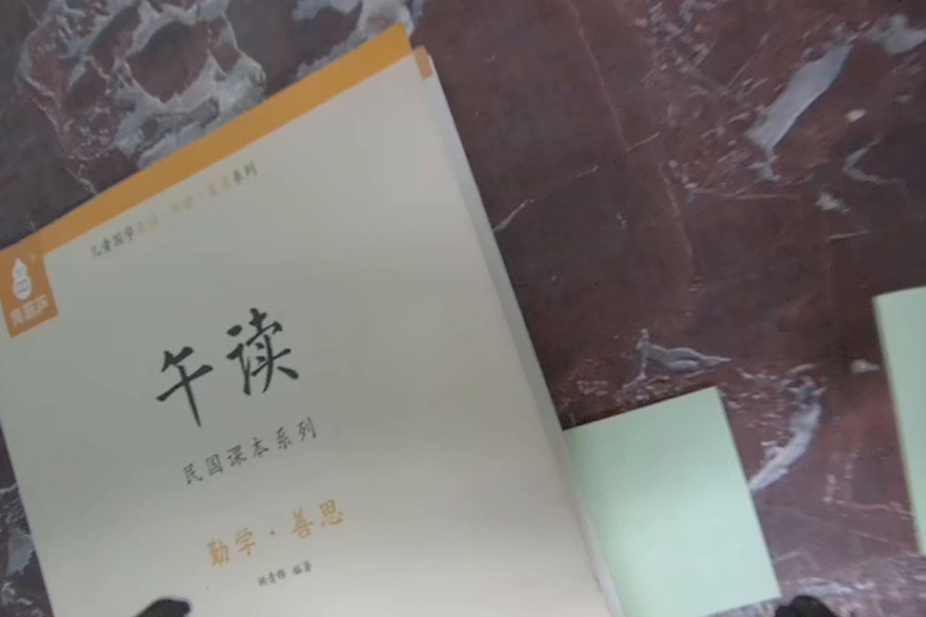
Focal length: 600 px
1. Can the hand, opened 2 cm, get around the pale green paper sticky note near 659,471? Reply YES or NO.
NO
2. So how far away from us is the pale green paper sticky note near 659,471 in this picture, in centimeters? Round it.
~16 cm
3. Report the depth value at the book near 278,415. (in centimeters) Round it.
~18 cm
